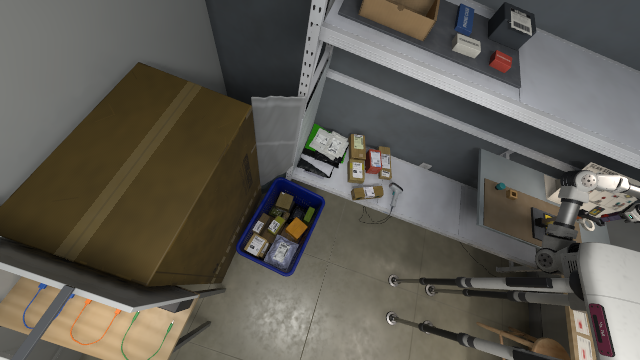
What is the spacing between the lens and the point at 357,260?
2051 millimetres

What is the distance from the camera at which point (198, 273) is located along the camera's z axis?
1156 millimetres

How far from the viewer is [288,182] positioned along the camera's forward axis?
73.01 inches

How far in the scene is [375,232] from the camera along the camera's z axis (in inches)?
85.67

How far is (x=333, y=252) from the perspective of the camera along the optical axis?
2039 mm

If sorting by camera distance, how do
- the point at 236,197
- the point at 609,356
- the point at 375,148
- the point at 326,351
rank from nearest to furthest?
1. the point at 609,356
2. the point at 236,197
3. the point at 326,351
4. the point at 375,148

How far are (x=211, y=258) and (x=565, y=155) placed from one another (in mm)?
2264

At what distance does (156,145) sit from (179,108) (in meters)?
0.178

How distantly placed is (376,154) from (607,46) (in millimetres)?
1230

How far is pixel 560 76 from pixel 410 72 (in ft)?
1.968

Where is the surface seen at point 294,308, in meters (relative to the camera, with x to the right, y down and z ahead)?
(-0.193, 0.971, 1.826)

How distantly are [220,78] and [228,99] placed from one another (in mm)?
1082

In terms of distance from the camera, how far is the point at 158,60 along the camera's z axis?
1.234m

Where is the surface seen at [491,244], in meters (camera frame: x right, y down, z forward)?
(1.361, 0.512, 1.916)

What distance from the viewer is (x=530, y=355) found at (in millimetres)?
863

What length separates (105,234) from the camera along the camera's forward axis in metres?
0.743

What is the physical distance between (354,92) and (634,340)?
1.567 meters

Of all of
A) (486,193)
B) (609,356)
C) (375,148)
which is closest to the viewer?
(609,356)

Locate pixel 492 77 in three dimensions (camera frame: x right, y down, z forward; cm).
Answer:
(57.9, -34.4, 81.0)

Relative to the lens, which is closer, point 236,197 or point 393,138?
point 236,197

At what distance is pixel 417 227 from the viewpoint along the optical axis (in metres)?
2.272

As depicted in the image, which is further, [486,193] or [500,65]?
[486,193]

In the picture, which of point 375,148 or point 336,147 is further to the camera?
point 375,148
